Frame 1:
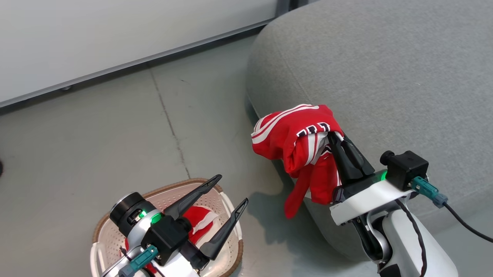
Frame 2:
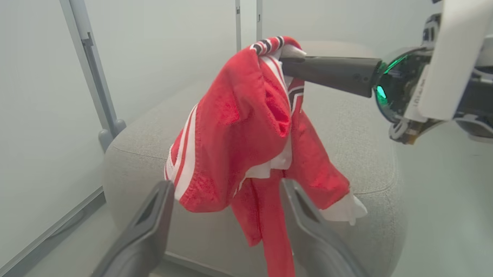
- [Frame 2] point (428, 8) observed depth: 46.0 inches
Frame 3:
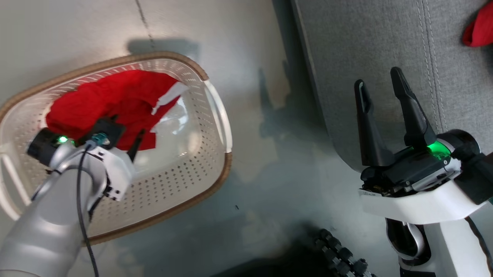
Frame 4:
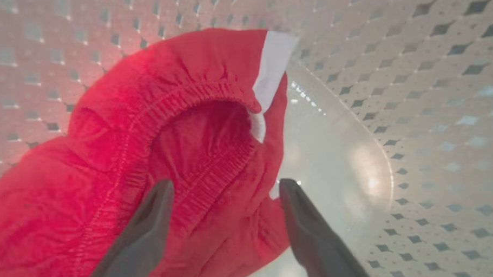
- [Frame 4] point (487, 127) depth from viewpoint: 5.0 inches
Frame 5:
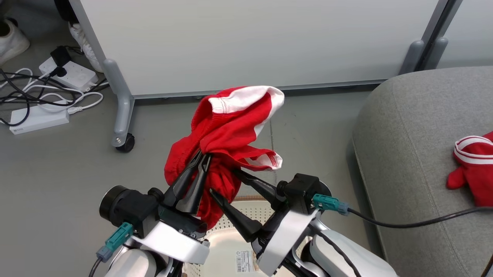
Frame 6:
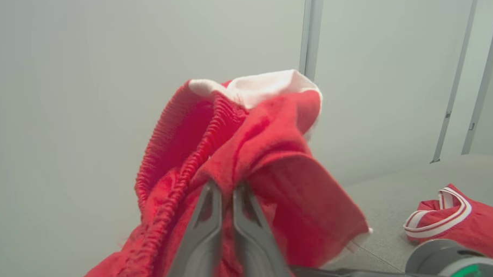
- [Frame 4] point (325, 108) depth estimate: 7.5 inches
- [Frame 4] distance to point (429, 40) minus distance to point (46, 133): -0.9 inches
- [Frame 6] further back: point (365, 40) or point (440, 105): point (440, 105)
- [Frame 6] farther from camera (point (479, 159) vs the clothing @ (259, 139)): point (479, 159)
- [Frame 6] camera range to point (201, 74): 27.9 inches
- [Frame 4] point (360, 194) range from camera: 7.2 inches
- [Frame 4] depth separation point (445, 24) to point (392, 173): 2.0 inches
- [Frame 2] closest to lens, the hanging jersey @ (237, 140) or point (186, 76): the hanging jersey @ (237, 140)
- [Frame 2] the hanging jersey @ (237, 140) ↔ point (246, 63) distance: 2.1 inches
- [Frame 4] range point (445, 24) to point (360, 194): 4.3 inches
